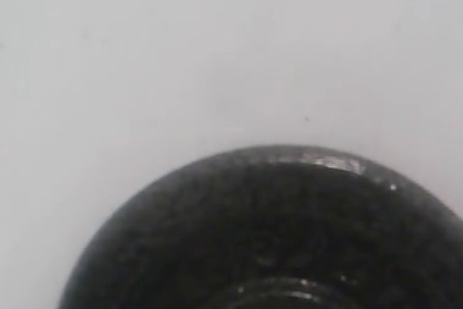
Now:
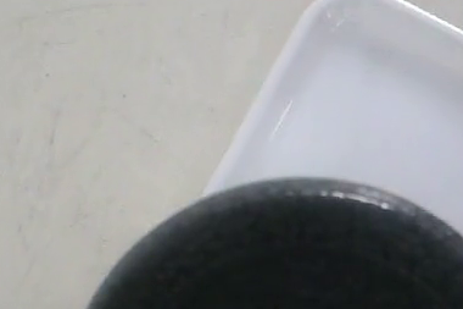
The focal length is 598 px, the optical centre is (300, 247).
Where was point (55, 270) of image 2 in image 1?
out of view
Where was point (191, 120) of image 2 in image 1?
out of view
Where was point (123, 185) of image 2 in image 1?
out of view
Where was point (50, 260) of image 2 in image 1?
out of view
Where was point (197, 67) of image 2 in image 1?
out of view
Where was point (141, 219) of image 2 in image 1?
out of view
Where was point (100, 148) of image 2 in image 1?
out of view
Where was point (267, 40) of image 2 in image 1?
out of view
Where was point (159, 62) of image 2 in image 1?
out of view
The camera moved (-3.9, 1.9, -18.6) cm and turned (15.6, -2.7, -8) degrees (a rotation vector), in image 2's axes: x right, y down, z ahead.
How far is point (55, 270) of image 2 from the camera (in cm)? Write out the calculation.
Same point in image 1: out of view, so can't triangulate
Estimated depth ~ 33.2 cm
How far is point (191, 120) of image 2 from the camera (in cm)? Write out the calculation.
Same point in image 1: out of view, so can't triangulate
Estimated depth ~ 33.0 cm
